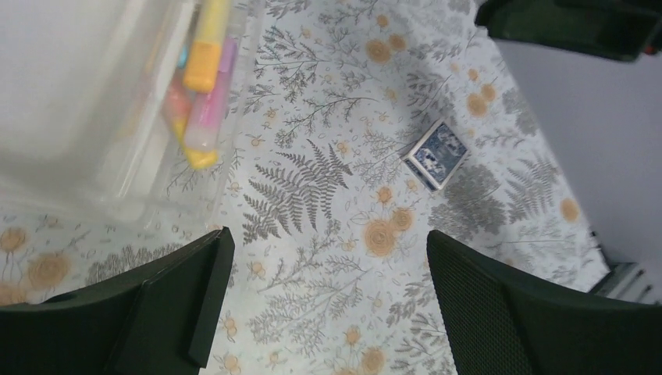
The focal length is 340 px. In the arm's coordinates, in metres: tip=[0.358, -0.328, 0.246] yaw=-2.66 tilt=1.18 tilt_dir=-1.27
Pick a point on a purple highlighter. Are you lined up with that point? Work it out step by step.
Purple highlighter: at (210, 103)
Going straight down, the gripper lands at: (246, 261)
Gap right in the image ≈ -0.053 m
Gap up in the image ≈ 0.118 m
Image right, in the arm's axes = (cos(yaw), sin(yaw)) = (cos(-2.66), sin(-2.66)) = (-0.886, -0.463)
Image up, in the arm's axes = (-sin(yaw), cos(yaw)) = (0.463, -0.886)
Move = gap right * image right + gap up * image up = -0.053 * (-0.886, -0.463) + 0.118 * (0.463, -0.886) = (0.102, -0.080) m
Goal = tip + move = (0.358, -0.328) + (0.102, -0.080) = (0.460, -0.408) m
Distance to move = sqrt(0.102^2 + (-0.080)^2) = 0.130 m
Lined up (within 0.02 m)? 0.130 >= 0.02, so no
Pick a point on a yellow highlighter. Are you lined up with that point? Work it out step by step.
Yellow highlighter: at (201, 72)
Going straight down, the gripper lands at: (246, 261)
Gap right in the image ≈ -0.062 m
Gap up in the image ≈ 0.135 m
Image right, in the arm's axes = (cos(yaw), sin(yaw)) = (cos(-2.66), sin(-2.66)) = (-0.886, -0.463)
Image up, in the arm's axes = (-sin(yaw), cos(yaw)) = (0.463, -0.886)
Move = gap right * image right + gap up * image up = -0.062 * (-0.886, -0.463) + 0.135 * (0.463, -0.886) = (0.117, -0.091) m
Goal = tip + move = (0.358, -0.328) + (0.117, -0.091) = (0.475, -0.419) m
Distance to move = sqrt(0.117^2 + (-0.091)^2) = 0.148 m
Lined up (within 0.02 m)? 0.148 >= 0.02, so no
